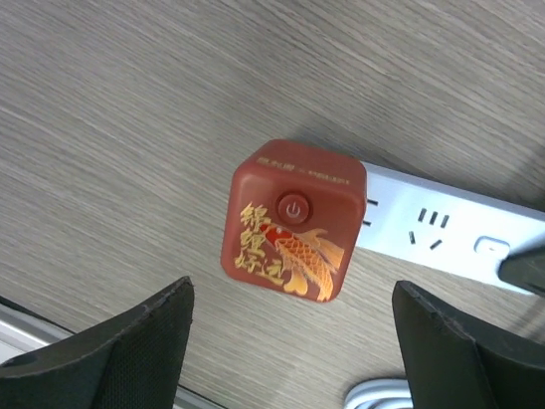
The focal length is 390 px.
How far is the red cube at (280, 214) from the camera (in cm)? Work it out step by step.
Actual size ≈ 5.5 cm
Edges: (228, 201), (357, 235)
Apparent size = √((357 − 228)² + (235 − 201)²) = 133 px
Depth = focal length × actual size ÷ apparent size = 390 × 5.5 ÷ 133 = 16.1 cm
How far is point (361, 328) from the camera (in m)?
0.276
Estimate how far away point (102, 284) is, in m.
0.282
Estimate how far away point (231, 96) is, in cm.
23.3
